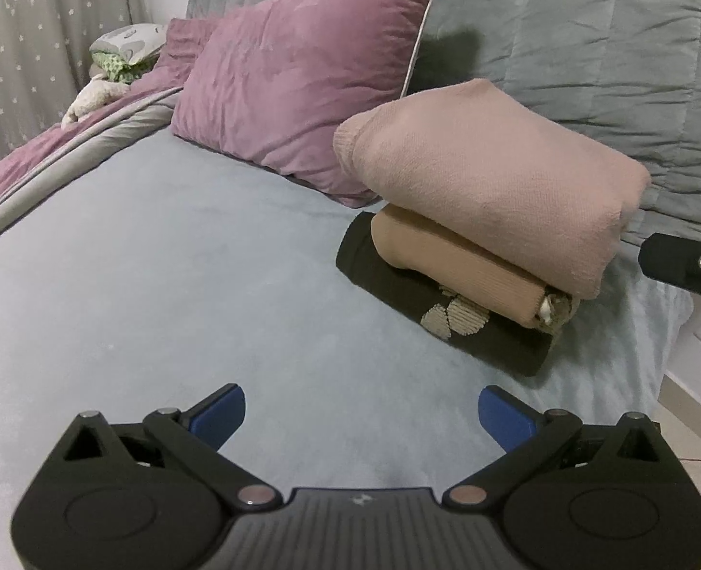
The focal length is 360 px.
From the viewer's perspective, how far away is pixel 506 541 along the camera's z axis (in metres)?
0.044

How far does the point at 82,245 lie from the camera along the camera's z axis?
1.691 feet

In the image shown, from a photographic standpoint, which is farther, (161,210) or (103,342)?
(161,210)

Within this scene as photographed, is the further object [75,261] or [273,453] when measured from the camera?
[75,261]

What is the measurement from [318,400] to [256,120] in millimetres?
469

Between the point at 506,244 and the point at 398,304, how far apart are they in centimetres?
16.1

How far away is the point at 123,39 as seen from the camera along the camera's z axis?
1.248m

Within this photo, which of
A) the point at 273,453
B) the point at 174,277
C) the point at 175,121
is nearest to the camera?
the point at 273,453

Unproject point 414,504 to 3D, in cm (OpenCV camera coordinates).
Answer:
(1.1, 4.0, 5.6)

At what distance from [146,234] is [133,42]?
60.09 inches

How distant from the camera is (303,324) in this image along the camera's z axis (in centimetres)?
38.8

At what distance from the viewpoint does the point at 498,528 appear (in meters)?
0.048

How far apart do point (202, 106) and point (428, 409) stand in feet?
2.340

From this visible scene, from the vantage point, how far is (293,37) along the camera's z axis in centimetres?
46.9

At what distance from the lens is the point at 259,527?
0.164ft

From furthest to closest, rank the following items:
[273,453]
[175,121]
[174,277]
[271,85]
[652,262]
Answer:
[175,121]
[271,85]
[174,277]
[273,453]
[652,262]

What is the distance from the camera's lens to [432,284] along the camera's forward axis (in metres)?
0.356

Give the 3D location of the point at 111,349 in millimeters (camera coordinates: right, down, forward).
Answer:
(-295, 76, 369)

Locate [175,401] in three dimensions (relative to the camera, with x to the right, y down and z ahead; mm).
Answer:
(-181, 117, 326)

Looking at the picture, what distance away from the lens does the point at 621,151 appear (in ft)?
1.282

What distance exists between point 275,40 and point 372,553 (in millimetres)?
655

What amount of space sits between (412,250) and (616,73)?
419 millimetres

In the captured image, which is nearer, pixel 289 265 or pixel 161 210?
pixel 289 265
